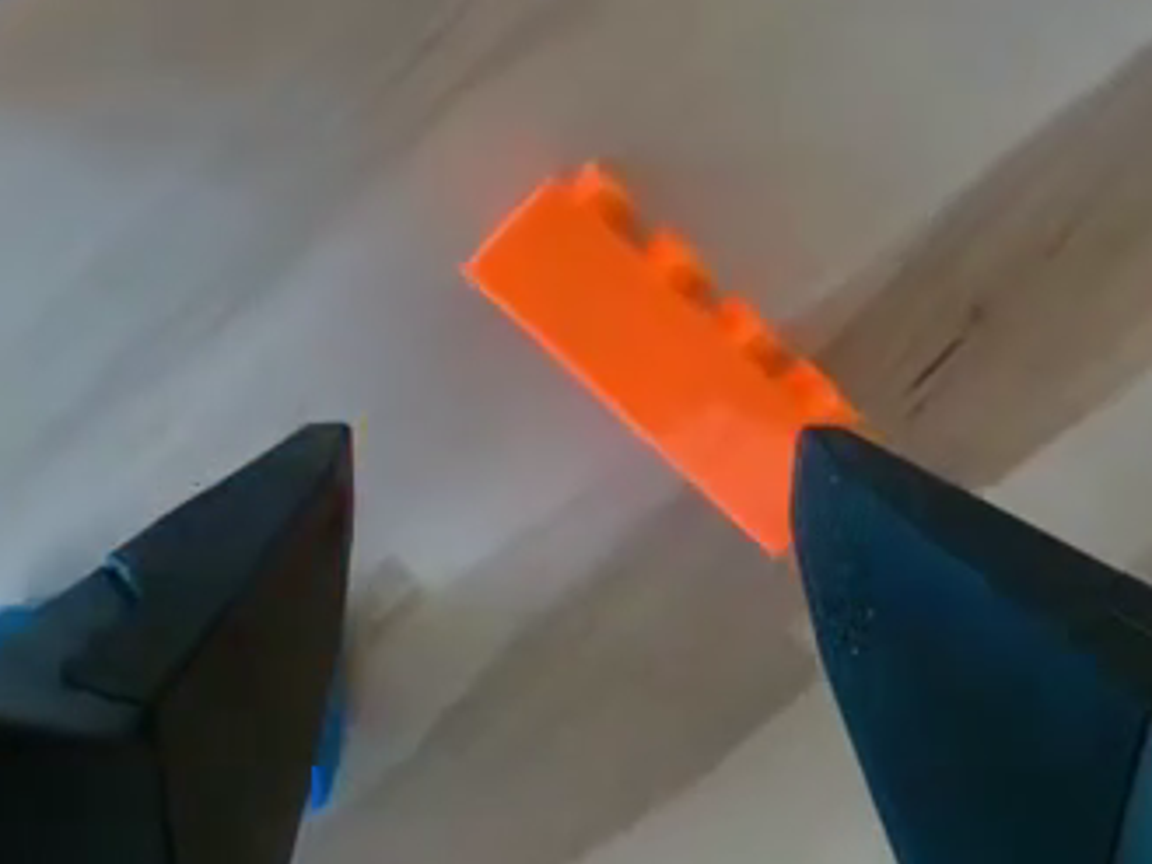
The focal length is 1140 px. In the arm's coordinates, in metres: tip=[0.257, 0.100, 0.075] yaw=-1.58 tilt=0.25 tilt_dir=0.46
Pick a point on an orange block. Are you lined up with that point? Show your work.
Orange block: pixel (663, 358)
Going straight down, the gripper lands at: (604, 364)
Error right in the picture ~ 0.009 m
Error up in the picture ~ 0.001 m
Picture right, in the arm's axes = (cos(yaw), sin(yaw)) = (cos(-1.58), sin(-1.58)) = (-0.009, -1.000)
Picture up, in the arm's axes = (-sin(yaw), cos(yaw)) = (1.000, -0.009)
Move = error right * picture right + error up * picture up = 0.009 * (-0.009, -1.000) + 0.001 * (1.000, -0.009) = (0.001, -0.009) m
Goal = tip + move = (0.257, 0.100) + (0.001, -0.009) = (0.258, 0.091) m
Length of the move = sqrt(0.001**2 + (-0.009)**2) = 0.009 m
Lined up (within 0.02 m)? 0.009 < 0.02, so yes
